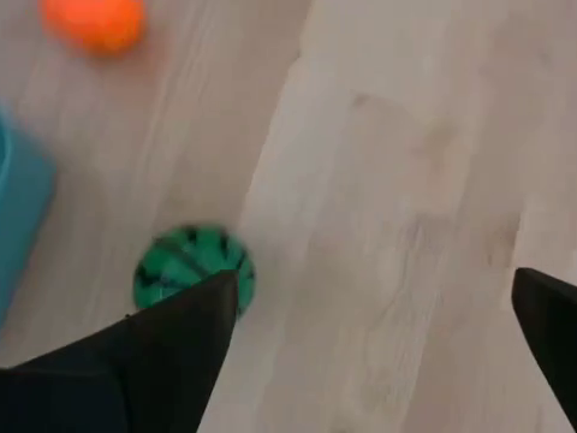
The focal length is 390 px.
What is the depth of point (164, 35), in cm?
24.1
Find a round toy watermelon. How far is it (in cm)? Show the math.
Pixel: (195, 251)
Edges: (138, 264), (253, 271)
Span in pixels = sqrt((253 - 138)^2 + (271 - 264)^2) = 115 px
Physical span ≈ 5.5 cm
Depth = focal length * physical span / span in pixels = 390 * 5.5 / 115 = 18.7 cm
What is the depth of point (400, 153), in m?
0.264
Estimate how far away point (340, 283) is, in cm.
25.0
